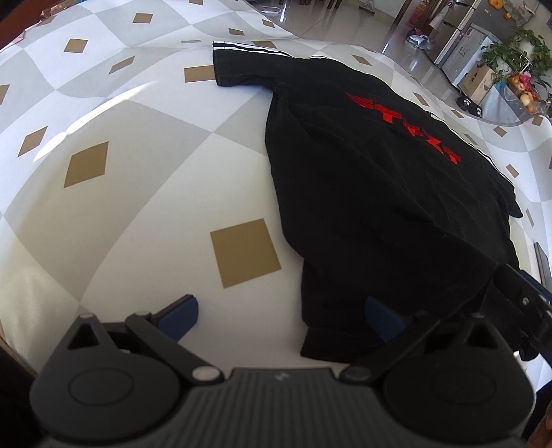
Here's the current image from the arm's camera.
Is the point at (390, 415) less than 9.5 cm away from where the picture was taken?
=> yes
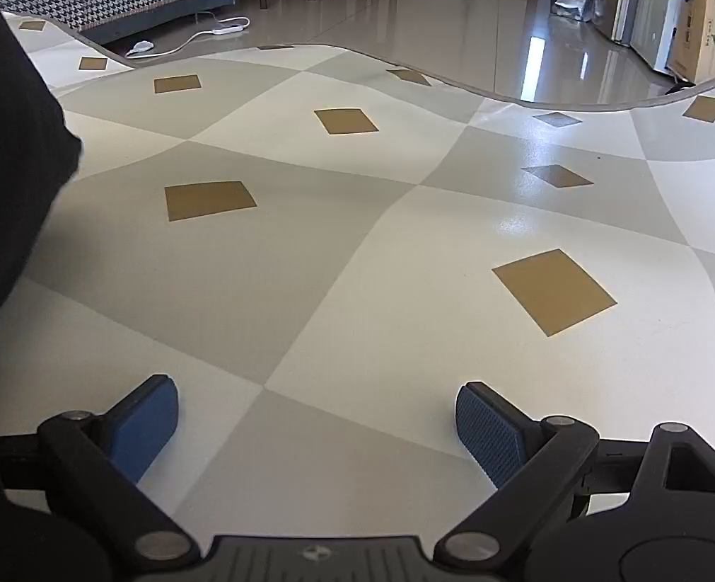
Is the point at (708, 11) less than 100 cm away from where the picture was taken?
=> no
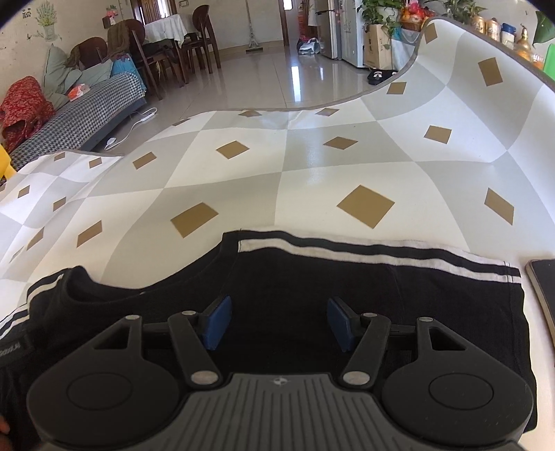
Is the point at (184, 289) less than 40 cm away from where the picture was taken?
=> yes
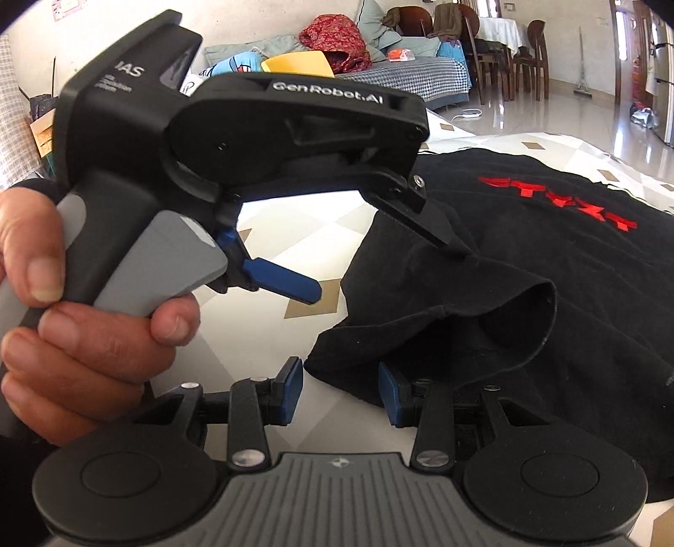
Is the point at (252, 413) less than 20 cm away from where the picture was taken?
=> yes
